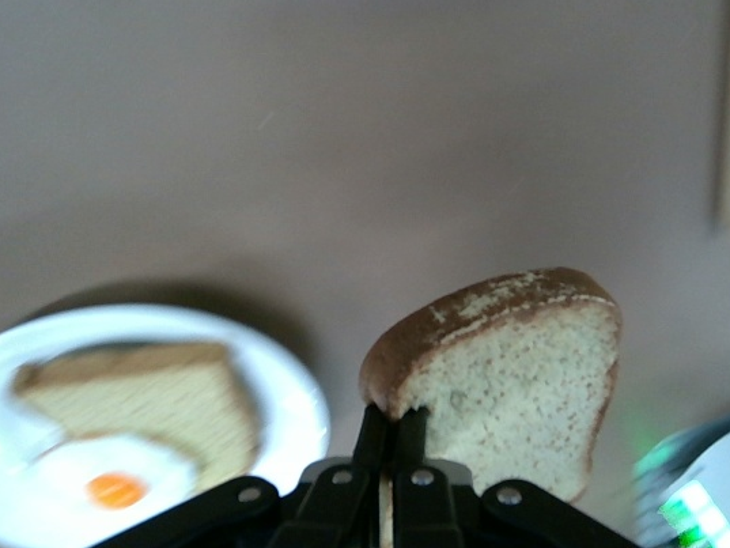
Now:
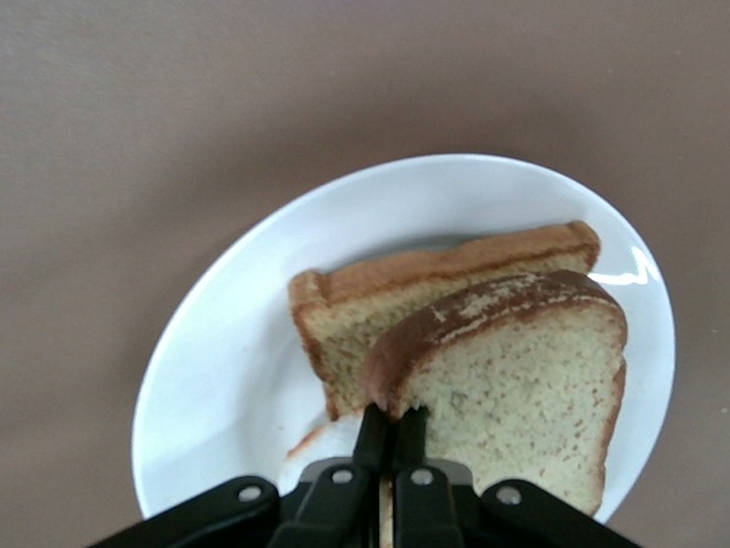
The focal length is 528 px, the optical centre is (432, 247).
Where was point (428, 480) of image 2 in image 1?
on the gripper
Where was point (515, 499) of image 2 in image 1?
on the gripper
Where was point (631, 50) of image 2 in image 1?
[290, 211]
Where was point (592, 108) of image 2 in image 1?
[262, 248]
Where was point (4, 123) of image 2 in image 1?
out of view
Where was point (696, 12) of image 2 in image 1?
[345, 184]
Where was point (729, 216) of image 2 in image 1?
[401, 312]
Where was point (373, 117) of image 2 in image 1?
[82, 259]
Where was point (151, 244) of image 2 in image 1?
out of view
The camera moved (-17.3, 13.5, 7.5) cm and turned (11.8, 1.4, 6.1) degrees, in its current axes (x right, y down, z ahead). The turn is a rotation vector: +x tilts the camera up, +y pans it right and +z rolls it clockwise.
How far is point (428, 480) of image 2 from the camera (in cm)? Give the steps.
In image 1: it moves with the camera, so can't triangulate
Depth by eye ~ 11.6 cm
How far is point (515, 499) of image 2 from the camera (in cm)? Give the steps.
In image 1: it moves with the camera, so can't triangulate
Depth by eye ~ 10.7 cm
